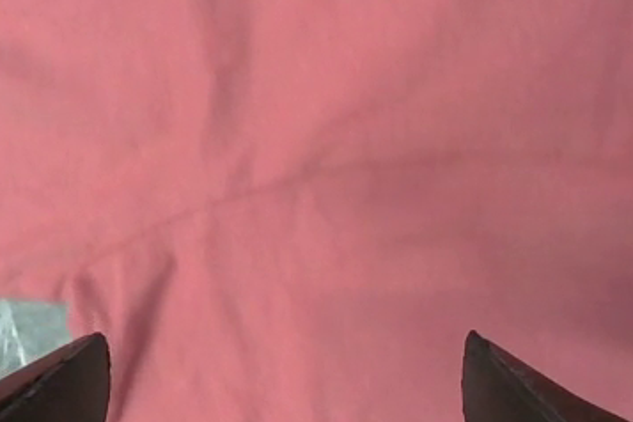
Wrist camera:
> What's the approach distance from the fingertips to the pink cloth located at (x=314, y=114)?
approx. 0.087 m
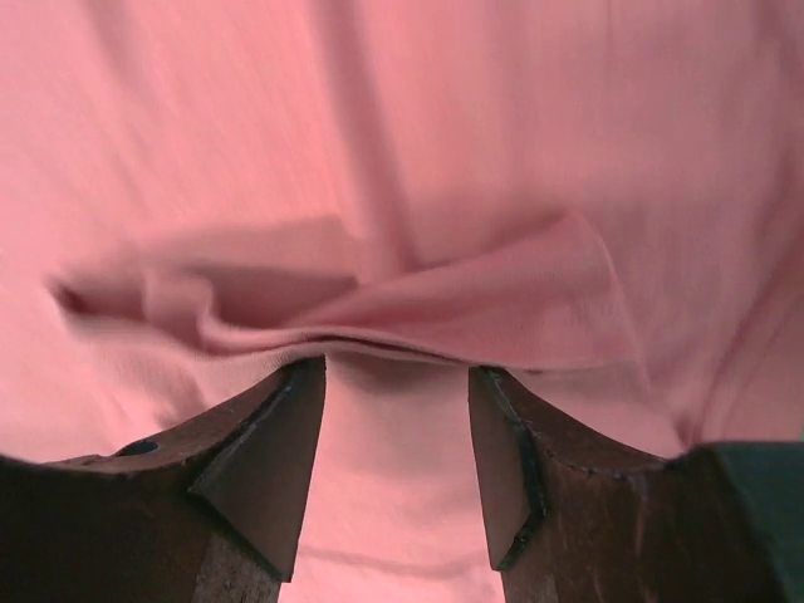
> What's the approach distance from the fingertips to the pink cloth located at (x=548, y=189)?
approx. 0.033 m
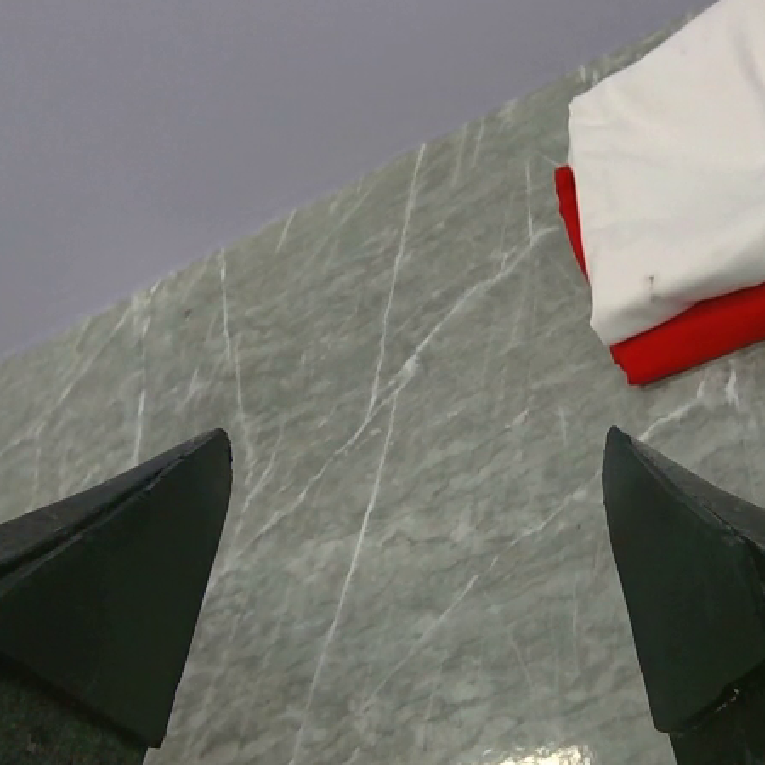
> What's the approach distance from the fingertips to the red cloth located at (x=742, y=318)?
approx. 0.171 m
